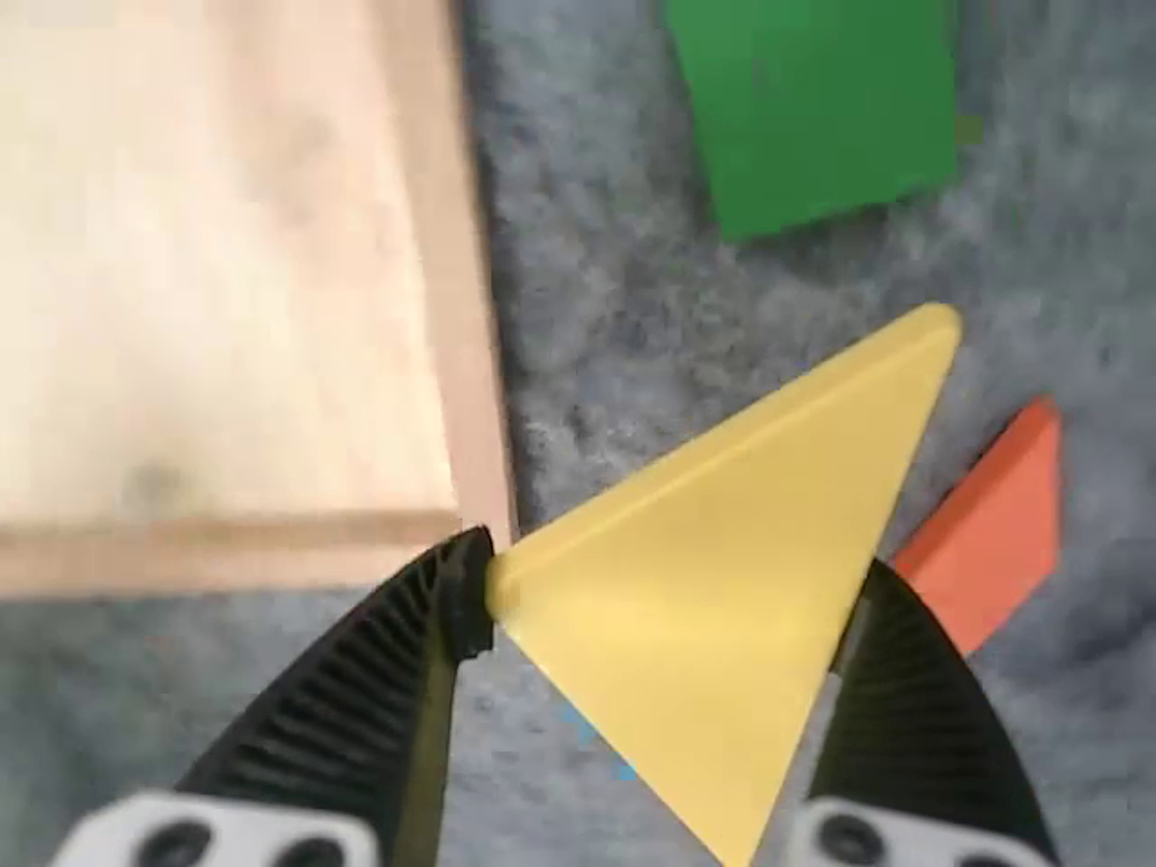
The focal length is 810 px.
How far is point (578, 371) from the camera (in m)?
0.151
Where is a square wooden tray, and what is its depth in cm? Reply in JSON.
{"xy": [250, 392], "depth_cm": 15.1}
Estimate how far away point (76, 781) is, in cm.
20.8
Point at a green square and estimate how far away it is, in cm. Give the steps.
Position in the image: (824, 98)
Endpoints: (695, 119), (952, 111)
Apparent size = √((952 - 695)² + (119 - 111)²) = 257 px
Physical size ≈ 3.8 cm
Distance from the camera = focal length × physical size / apparent size = 810 × 3.8 / 257 = 12.0 cm
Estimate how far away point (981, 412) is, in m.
0.157
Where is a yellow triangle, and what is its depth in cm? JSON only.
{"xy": [683, 604], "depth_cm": 11.5}
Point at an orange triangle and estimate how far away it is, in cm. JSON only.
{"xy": [985, 550], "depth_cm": 16.4}
